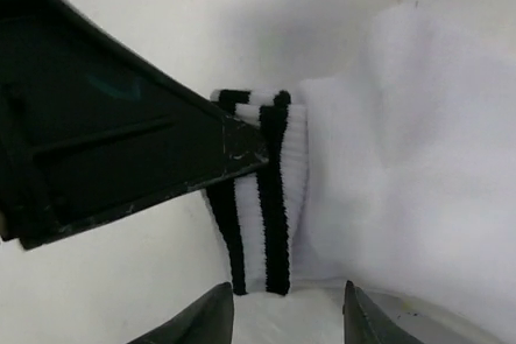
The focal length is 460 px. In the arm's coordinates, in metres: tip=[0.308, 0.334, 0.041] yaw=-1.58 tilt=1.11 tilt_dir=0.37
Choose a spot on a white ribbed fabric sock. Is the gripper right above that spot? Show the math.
White ribbed fabric sock: at (492, 190)
Where the gripper would land: (339, 295)
Offset right in the picture ≈ 0.057 m
Offset up in the picture ≈ 0.033 m
Picture right, in the arm's axes = (cos(yaw), sin(yaw)) = (cos(-1.58), sin(-1.58)) = (-0.009, -1.000)
Picture up, in the arm's axes = (-sin(yaw), cos(yaw)) = (1.000, -0.009)
Move = offset right × picture right + offset up × picture up = 0.057 × (-0.009, -1.000) + 0.033 × (1.000, -0.009) = (0.032, -0.057) m
Target = tip + move = (0.308, 0.334) + (0.032, -0.057) = (0.340, 0.277) m
Length of the move = √(0.032² + (-0.057)²) = 0.065 m
Lined up (within 0.02 m)? 0.065 ≥ 0.02, so no
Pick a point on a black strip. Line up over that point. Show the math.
Black strip: at (274, 117)
Where the gripper would land: (339, 295)
Offset right in the picture ≈ -0.012 m
Offset up in the picture ≈ 0.065 m
Picture right, in the arm's axes = (cos(yaw), sin(yaw)) = (cos(-1.58), sin(-1.58)) = (-0.009, -1.000)
Picture up, in the arm's axes = (-sin(yaw), cos(yaw)) = (1.000, -0.009)
Move = offset right × picture right + offset up × picture up = -0.012 × (-0.009, -1.000) + 0.065 × (1.000, -0.009) = (0.065, 0.011) m
Target = tip + move = (0.308, 0.334) + (0.065, 0.011) = (0.373, 0.345) m
Length of the move = √(0.065² + 0.011²) = 0.066 m
Lined up before the move (within 0.02 m)? 0.066 ≥ 0.02, so no
